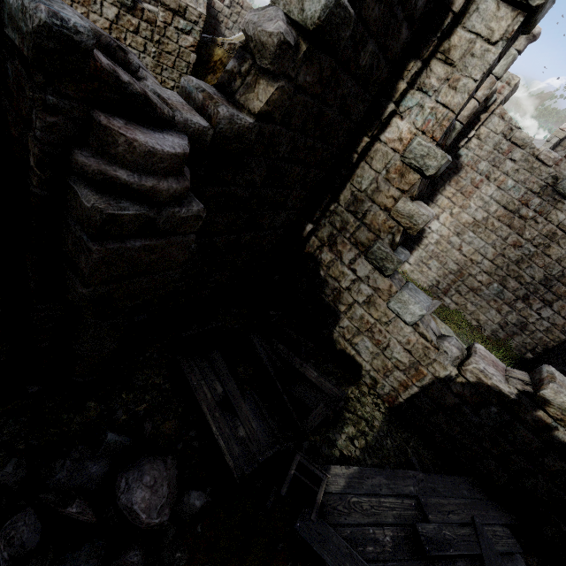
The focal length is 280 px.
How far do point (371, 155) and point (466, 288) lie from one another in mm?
10575

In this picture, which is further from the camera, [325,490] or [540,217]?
[540,217]

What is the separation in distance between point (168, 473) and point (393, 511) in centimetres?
362

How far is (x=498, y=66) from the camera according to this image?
7.48 m

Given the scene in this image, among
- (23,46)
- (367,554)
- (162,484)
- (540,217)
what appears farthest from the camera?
(540,217)

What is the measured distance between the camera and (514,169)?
11.4 meters

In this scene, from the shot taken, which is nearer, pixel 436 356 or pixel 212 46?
pixel 436 356

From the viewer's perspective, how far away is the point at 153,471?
11.3 ft

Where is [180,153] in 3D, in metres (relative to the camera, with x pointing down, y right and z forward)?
(-1.04, -0.82, 2.28)

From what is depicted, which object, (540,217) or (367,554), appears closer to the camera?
(367,554)

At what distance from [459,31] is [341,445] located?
7.34m

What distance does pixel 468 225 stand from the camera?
12.6 meters

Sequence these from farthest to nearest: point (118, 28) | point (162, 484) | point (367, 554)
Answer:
point (118, 28)
point (367, 554)
point (162, 484)

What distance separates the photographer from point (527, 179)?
11.2 meters

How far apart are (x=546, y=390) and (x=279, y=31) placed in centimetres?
670

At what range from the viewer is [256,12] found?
3.02 meters

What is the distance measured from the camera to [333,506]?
423 cm

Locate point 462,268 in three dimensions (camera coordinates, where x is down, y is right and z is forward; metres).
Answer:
(-0.68, 8.35, 13.13)

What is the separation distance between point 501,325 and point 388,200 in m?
11.2

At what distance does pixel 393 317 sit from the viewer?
20.1 feet

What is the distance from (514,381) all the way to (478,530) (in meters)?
2.65

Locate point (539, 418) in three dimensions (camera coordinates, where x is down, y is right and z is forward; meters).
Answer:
(2.44, 4.61, 5.08)

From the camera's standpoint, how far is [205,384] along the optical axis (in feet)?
15.5
